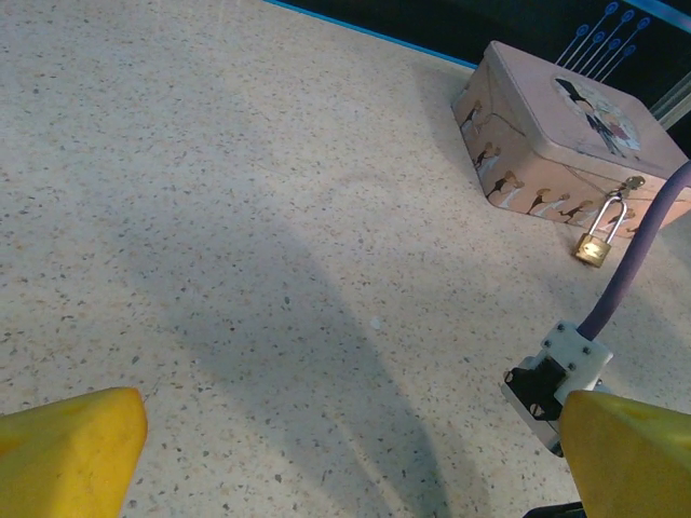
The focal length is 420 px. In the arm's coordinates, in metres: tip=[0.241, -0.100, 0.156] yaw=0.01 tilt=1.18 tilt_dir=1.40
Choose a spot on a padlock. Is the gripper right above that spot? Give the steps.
Padlock: at (594, 248)
Where the gripper would land: (230, 505)
Error right in the picture ≈ 0.315 m
Error up in the picture ≈ 0.241 m
Picture right, in the arm's axes = (cos(yaw), sin(yaw)) = (cos(0.01), sin(0.01)) = (1.000, 0.010)
Picture up, in the arm's axes = (-sin(yaw), cos(yaw)) = (-0.010, 1.000)
Move = error right × picture right + error up × picture up = 0.315 × (1.000, 0.010) + 0.241 × (-0.010, 1.000) = (0.313, 0.244) m
New position = tip + move = (0.241, -0.100) + (0.313, 0.244) = (0.554, 0.144) m
Length of the move = √(0.313² + 0.244²) = 0.397 m
Lined up (within 0.02 m)? 0.397 ≥ 0.02, so no
